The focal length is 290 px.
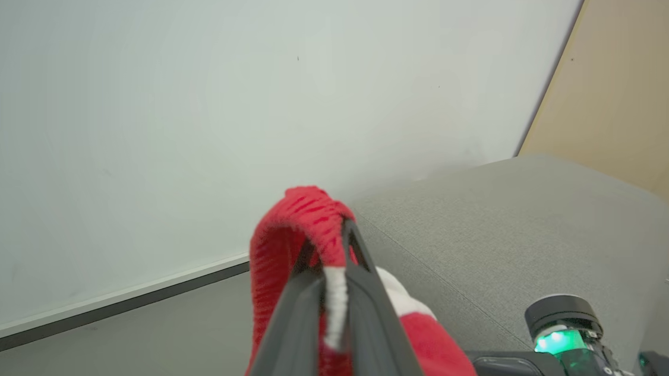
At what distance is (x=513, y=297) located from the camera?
0.461 m

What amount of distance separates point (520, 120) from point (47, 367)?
189.2cm

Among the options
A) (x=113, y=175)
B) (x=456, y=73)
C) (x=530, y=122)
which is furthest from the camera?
(x=530, y=122)

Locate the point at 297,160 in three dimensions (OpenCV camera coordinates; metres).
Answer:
(-0.100, -0.076, 0.794)

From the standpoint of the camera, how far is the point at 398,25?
80.1 cm

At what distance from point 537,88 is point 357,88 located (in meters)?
1.041

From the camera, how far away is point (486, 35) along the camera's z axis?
3.316ft

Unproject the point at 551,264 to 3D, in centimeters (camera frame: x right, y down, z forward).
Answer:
(39.9, 14.0, 52.5)

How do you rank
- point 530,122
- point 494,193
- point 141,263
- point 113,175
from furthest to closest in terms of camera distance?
point 530,122 → point 494,193 → point 141,263 → point 113,175

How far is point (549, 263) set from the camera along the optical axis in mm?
527

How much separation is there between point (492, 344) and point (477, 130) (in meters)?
1.032

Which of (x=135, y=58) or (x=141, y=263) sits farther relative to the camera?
(x=141, y=263)

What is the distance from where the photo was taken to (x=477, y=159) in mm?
1351

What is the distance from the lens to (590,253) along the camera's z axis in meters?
0.555

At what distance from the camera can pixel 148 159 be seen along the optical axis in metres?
0.579

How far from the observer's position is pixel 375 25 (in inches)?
29.98

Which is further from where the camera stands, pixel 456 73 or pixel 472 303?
pixel 456 73

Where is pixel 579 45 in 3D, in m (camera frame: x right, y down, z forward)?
(0.900, -0.524, 1.074)

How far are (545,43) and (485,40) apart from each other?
0.403 metres

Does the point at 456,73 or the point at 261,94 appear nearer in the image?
the point at 261,94

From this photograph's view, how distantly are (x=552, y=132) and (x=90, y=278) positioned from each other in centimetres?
161.0

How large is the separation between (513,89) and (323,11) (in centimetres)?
98.6

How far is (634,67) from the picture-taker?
0.937 meters
